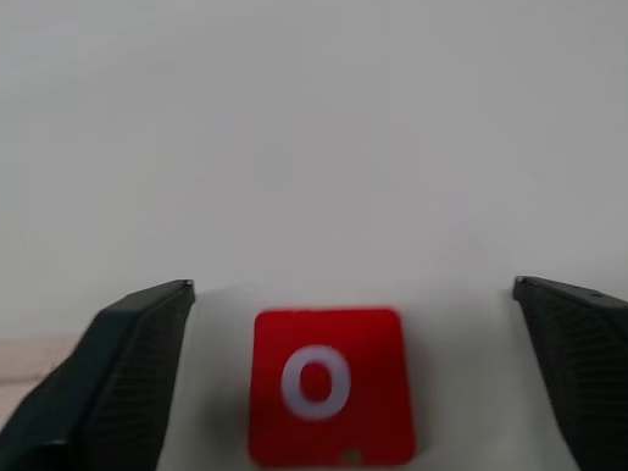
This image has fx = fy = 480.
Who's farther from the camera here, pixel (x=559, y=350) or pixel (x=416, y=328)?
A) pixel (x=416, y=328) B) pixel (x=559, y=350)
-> A
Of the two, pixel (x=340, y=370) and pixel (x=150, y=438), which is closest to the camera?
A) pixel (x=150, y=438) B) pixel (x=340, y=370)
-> A
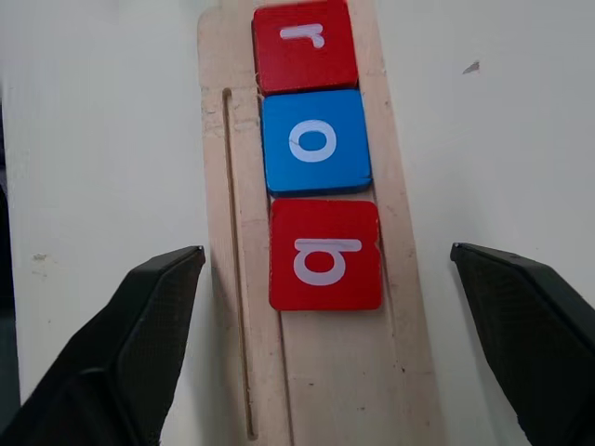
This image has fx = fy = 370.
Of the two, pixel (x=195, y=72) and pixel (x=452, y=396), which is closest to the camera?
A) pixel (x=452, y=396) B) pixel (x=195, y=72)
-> A
